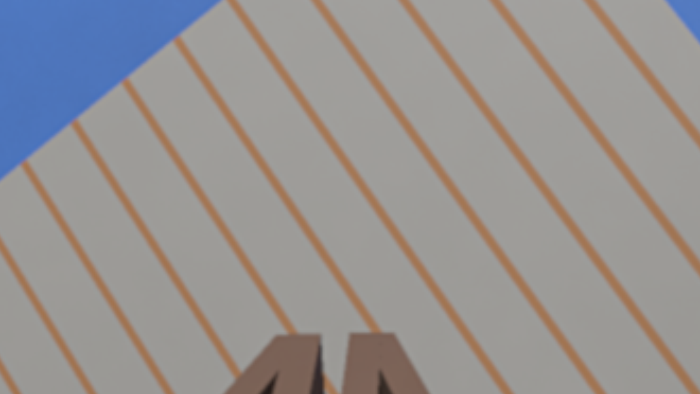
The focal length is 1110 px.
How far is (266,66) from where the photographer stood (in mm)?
251

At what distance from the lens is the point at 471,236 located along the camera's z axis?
233 millimetres

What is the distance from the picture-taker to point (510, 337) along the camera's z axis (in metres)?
0.228

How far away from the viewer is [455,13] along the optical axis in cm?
23.8

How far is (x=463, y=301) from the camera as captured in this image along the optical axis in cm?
23.2

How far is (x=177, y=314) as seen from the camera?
25.2 cm

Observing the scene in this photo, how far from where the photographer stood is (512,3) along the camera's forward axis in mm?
235

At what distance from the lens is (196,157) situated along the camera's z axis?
25.4 cm

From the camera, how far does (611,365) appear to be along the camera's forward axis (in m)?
0.221
